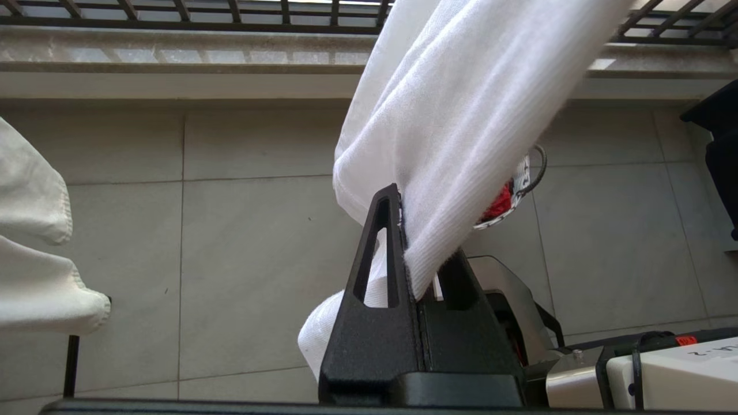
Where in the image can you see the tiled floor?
(230, 230)

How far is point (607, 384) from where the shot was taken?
34.4 cm
